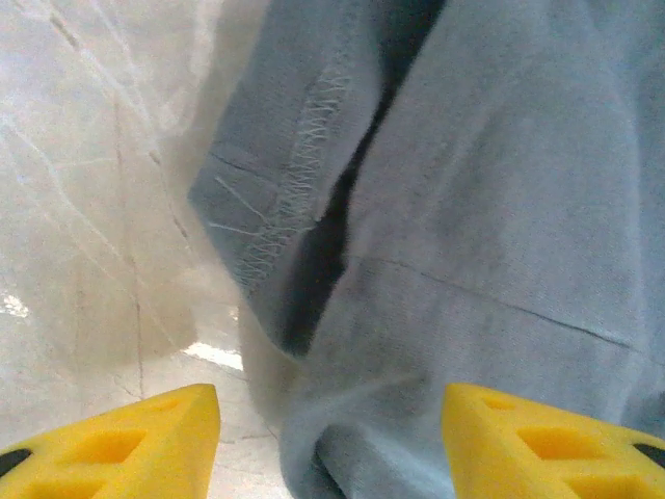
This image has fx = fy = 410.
How far back from the lens is the seam stitching at (301, 156)? Answer in a sentence.
It's about 8.3 cm away.
Please identify which of pixel (431, 72) and pixel (20, 107) is nearest the camera. Answer in a sentence.
Pixel (20, 107) is the nearer one.
What's the camera depth reading for pixel (616, 121)? Tell me briefly.
10.7 cm.
the depth at pixel (500, 129)? Tell me briefly.
Roughly 9.6 cm.
what depth is pixel (25, 356) at
Answer in a sentence.
Pixel (25, 356) sits about 8.4 cm away.
How far off is pixel (20, 107) from the seam stitching at (301, 156)? Tell me briefly.
Straight line: 4.9 cm.
